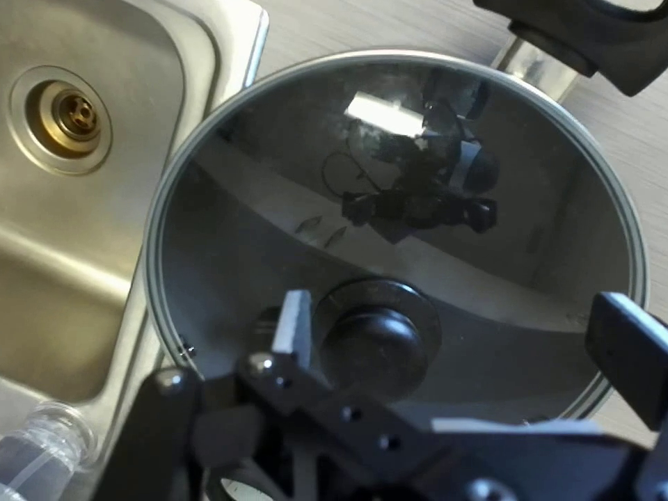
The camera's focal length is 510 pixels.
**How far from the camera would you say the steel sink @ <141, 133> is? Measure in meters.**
0.526 meters

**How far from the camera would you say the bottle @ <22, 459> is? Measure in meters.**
0.417 meters

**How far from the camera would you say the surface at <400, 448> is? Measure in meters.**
0.083 meters

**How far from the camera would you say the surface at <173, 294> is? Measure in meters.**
0.284 meters

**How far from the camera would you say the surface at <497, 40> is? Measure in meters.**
0.298 meters

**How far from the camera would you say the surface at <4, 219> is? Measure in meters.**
0.594 meters

